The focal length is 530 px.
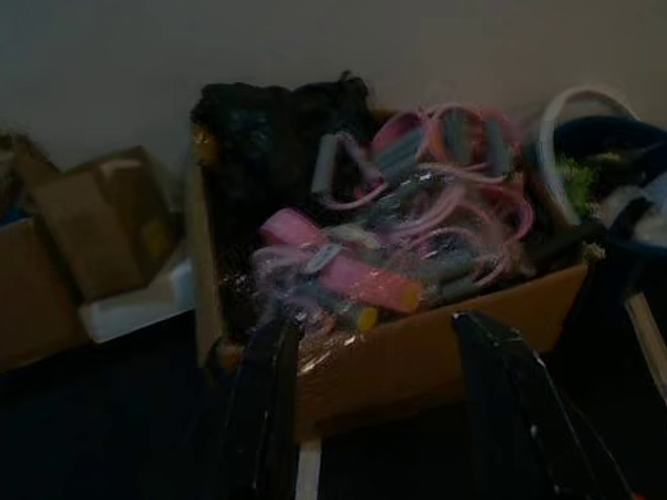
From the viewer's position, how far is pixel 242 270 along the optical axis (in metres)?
0.763

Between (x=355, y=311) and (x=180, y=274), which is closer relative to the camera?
(x=355, y=311)

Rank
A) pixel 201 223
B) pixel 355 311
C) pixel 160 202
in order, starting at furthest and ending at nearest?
pixel 160 202, pixel 201 223, pixel 355 311

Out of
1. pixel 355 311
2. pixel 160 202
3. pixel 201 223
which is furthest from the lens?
pixel 160 202

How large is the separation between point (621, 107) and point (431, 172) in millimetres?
420

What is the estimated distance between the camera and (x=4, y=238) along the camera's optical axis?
0.833 metres

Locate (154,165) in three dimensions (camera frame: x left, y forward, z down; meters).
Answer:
(0.337, 1.017, -0.160)

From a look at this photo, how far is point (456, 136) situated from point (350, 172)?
0.562 ft

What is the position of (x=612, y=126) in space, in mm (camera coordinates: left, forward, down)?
(-478, 906, -211)

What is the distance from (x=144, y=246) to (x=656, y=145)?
2.931 ft

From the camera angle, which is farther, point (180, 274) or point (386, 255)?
point (180, 274)

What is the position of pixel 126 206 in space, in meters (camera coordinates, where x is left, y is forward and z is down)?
(0.346, 0.902, -0.073)

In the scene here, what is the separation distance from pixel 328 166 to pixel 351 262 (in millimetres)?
219

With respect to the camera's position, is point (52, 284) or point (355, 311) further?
point (52, 284)

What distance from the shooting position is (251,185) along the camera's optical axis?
0.805 metres

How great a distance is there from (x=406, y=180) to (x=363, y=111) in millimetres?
174

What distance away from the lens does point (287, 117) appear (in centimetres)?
81.3

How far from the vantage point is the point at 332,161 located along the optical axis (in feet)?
2.627

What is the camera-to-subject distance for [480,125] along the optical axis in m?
0.823

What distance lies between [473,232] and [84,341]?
2.299ft

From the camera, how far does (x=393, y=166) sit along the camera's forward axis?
29.89 inches

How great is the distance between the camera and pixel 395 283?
2.106ft

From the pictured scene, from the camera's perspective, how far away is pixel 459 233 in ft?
2.402
